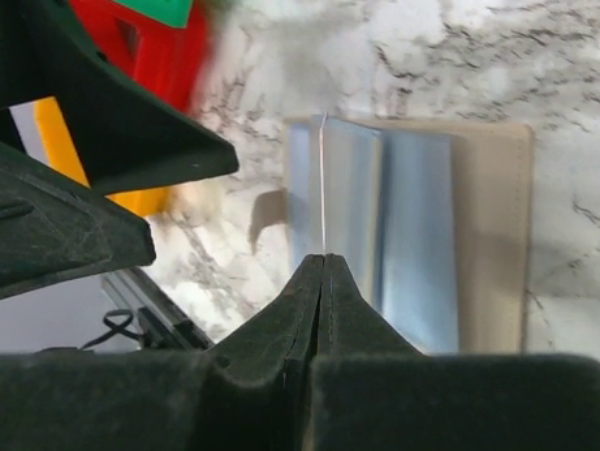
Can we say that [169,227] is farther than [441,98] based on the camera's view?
Yes

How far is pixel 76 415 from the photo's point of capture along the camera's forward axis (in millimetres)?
33

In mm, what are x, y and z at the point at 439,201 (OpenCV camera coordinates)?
(58, -10, 209)

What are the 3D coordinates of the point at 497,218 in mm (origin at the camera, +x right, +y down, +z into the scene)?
(74, -3, 186)

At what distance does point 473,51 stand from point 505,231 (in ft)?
0.224

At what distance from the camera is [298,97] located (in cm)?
28.3

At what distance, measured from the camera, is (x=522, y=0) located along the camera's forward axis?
16.3 cm

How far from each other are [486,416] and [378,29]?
0.712 feet

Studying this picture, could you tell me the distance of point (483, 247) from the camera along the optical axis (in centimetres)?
19.5

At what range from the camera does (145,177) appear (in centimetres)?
24.8

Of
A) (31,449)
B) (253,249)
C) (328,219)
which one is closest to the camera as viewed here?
(31,449)

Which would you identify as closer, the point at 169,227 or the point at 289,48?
the point at 289,48

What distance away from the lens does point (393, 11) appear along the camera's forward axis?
213 mm

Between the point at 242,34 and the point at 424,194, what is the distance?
0.176m

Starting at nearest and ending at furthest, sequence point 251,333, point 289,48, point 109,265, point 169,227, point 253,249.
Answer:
point 251,333 → point 109,265 → point 289,48 → point 253,249 → point 169,227

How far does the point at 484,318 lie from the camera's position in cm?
20.0

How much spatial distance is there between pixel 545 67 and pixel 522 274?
74 millimetres

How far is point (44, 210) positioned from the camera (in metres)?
0.151

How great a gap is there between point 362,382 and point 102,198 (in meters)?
0.136

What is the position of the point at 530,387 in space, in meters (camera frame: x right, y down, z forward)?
(0.015, 0.010, 0.032)

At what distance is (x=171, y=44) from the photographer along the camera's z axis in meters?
0.343

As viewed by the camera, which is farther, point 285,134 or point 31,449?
point 285,134
